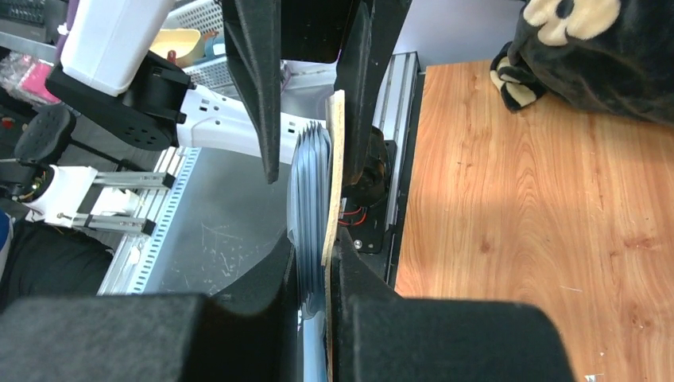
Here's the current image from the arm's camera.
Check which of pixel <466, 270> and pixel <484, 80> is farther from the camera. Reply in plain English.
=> Pixel <484, 80> is the more distant one.
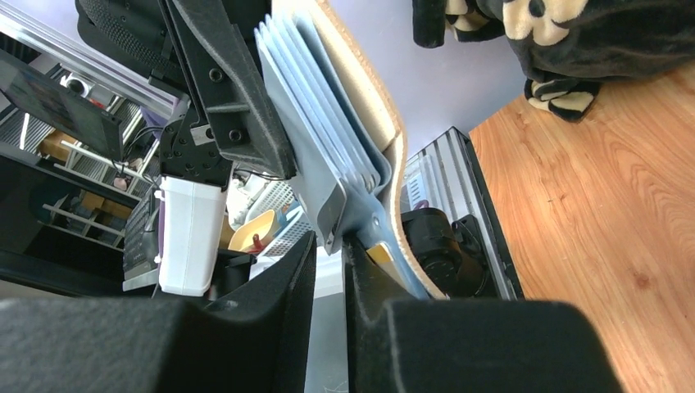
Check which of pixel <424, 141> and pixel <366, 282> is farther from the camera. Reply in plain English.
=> Pixel <424, 141> is the more distant one.
